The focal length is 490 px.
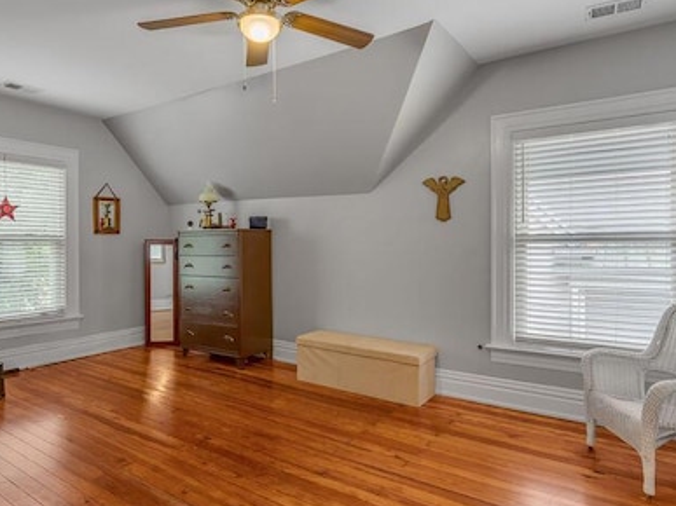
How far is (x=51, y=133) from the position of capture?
4775mm

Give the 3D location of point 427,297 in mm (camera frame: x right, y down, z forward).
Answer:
(734, 385, 4164)

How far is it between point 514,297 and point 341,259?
163 centimetres

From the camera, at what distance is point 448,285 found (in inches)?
160

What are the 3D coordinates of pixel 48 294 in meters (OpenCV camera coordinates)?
(-3.02, 0.43, 4.78)

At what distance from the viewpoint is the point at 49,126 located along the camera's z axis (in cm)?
476

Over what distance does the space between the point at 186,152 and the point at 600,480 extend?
4558 millimetres

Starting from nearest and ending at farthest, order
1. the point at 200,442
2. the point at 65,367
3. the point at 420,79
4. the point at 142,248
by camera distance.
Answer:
the point at 200,442 → the point at 420,79 → the point at 65,367 → the point at 142,248

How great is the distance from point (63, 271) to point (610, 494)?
197 inches

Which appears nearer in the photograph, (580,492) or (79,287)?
(580,492)

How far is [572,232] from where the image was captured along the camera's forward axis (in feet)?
11.7

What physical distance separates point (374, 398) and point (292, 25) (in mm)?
2752

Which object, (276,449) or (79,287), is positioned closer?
(276,449)

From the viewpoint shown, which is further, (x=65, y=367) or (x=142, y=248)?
(x=142, y=248)

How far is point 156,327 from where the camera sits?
5.62m

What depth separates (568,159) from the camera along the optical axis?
3.57 meters

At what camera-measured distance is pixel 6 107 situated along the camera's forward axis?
174 inches

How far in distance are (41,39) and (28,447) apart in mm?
2684

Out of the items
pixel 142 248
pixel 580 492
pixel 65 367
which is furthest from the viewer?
pixel 142 248

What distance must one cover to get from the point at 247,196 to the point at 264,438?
3.05 meters

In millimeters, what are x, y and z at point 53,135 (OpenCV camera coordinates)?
(-2922, -1202, 4791)

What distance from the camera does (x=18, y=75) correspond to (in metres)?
3.87

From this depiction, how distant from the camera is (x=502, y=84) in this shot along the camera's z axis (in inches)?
149
